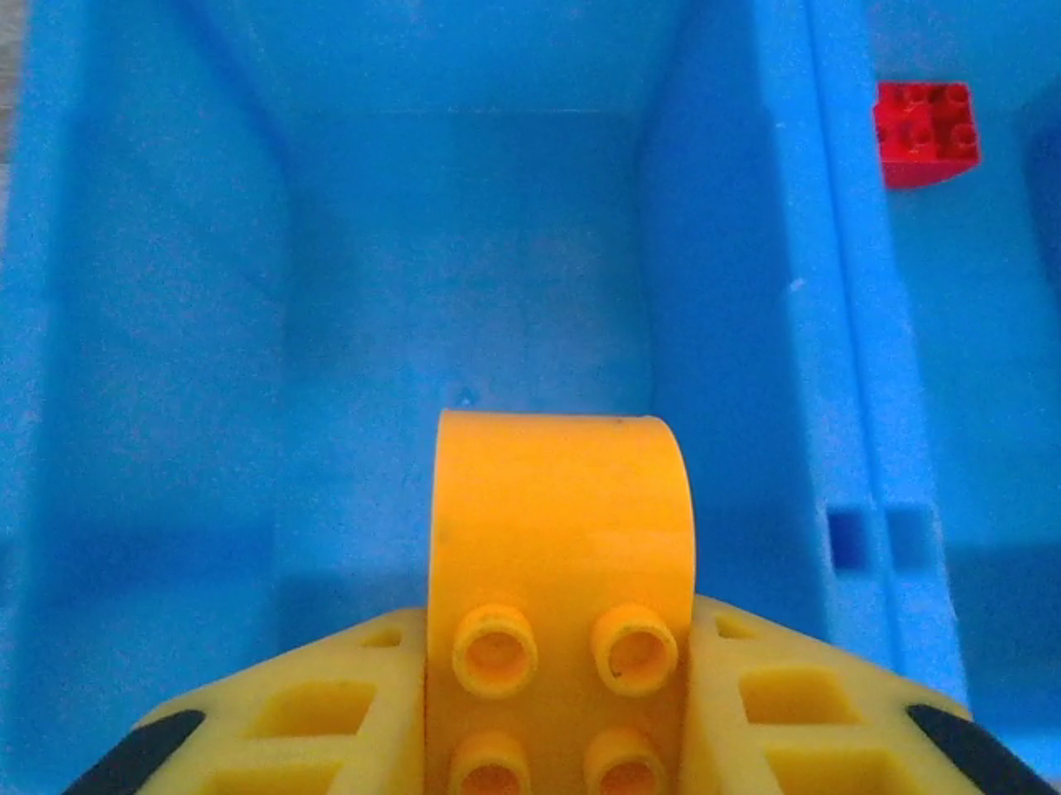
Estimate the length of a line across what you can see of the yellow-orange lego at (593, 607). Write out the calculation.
Actual size ≈ 2.9 cm
Endpoints: (430, 603), (690, 610)
Size in pixels = sqrt((690 - 430)^2 + (610 - 603)^2) = 260 px
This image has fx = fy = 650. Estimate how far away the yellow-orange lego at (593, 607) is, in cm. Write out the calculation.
Depth = focal length * actual size / size in pixels = 650 * 2.9 / 260 = 7.2 cm
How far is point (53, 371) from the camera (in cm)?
11.5
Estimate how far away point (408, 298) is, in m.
0.227
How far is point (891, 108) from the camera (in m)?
0.229
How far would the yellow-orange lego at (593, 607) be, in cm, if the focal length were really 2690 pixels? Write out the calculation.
Depth = focal length * actual size / size in pixels = 2690 * 2.9 / 260 = 30.0 cm
